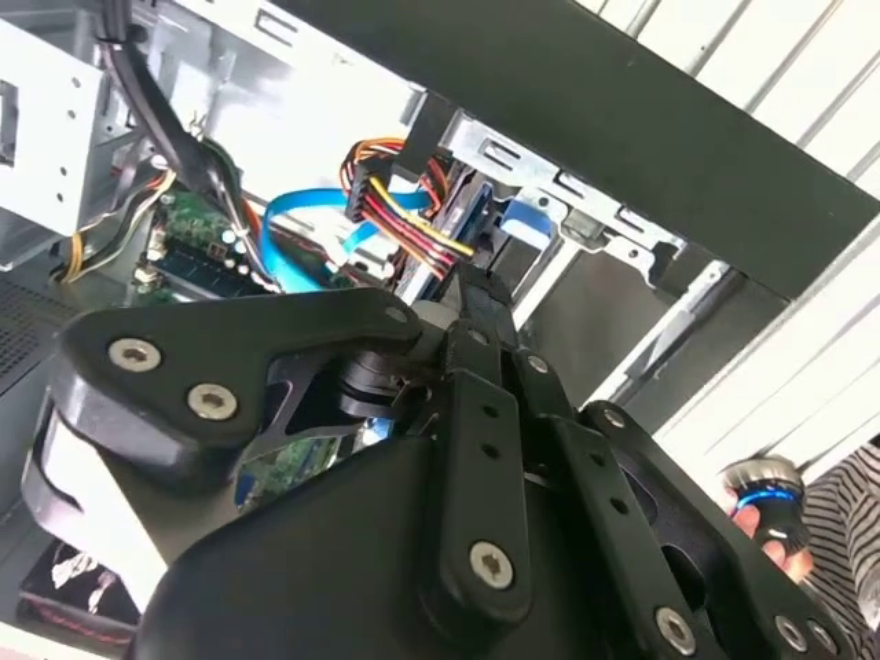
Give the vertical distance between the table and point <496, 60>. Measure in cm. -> Roughly 0.0 cm
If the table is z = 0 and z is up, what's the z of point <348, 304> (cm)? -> Roughly 6.1 cm
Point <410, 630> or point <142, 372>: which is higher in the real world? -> Point <410, 630>
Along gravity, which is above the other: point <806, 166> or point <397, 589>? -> Point <397, 589>
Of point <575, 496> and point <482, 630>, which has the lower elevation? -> Point <575, 496>
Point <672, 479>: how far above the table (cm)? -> Roughly 7.8 cm
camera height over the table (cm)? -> Roughly 15.5 cm
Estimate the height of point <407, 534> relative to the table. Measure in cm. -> Roughly 11.0 cm
